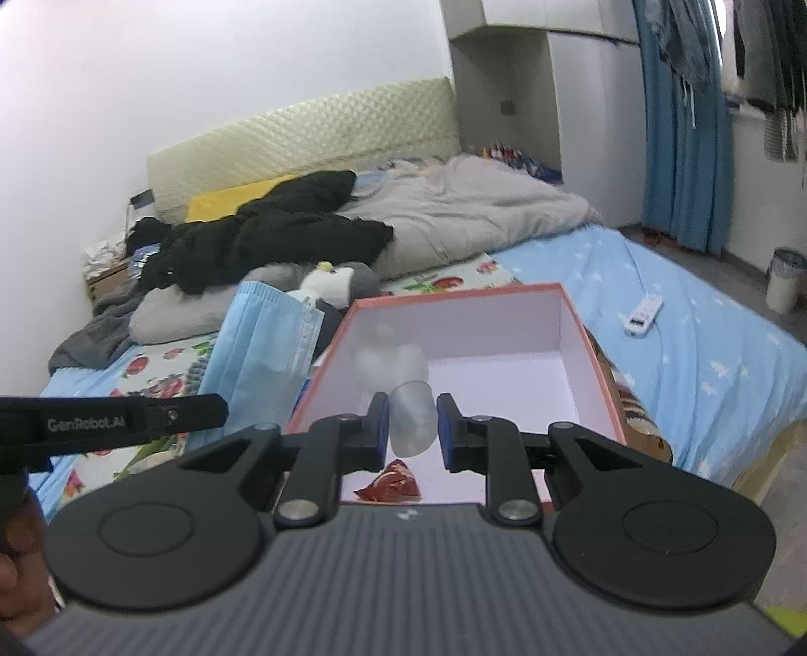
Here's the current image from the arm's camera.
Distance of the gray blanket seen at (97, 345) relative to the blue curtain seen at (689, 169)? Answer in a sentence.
The vector from the blue curtain seen at (689, 169) to the gray blanket seen at (97, 345) has a length of 275.1 centimeters.

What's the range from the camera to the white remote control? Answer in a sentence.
Measured from the camera, the white remote control is 53.9 centimeters away.

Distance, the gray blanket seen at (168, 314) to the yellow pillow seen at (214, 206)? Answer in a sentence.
Taking depth into account, the gray blanket seen at (168, 314) and the yellow pillow seen at (214, 206) are 114.7 centimeters apart.

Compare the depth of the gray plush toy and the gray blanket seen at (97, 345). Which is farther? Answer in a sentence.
Depth comparison of the gray plush toy and the gray blanket seen at (97, 345): the farther is the gray blanket.

